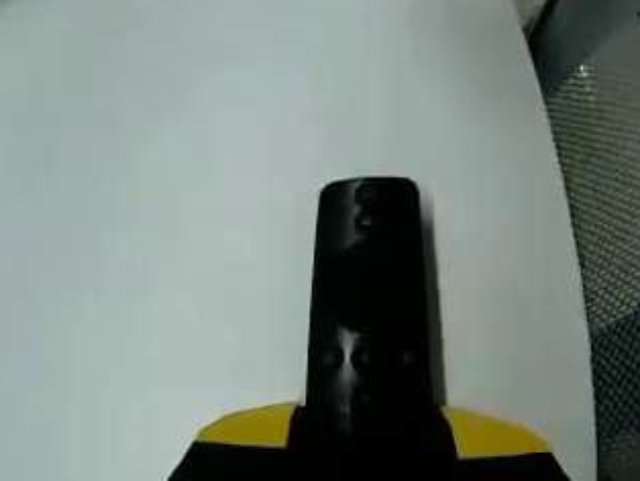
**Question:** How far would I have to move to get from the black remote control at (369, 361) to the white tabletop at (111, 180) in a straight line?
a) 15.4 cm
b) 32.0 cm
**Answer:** a) 15.4 cm

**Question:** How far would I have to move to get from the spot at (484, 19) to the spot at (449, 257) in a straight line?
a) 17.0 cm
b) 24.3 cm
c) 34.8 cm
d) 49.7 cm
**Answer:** a) 17.0 cm

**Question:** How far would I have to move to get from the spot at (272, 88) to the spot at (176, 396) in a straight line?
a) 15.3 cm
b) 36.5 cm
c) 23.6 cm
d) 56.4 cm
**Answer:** a) 15.3 cm

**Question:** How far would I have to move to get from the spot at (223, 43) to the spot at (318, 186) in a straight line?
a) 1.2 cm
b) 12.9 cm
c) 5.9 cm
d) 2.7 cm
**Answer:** b) 12.9 cm

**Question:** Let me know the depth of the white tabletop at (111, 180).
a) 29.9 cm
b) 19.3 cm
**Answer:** b) 19.3 cm

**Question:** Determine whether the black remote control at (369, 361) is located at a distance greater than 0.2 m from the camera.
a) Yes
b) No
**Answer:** b) No

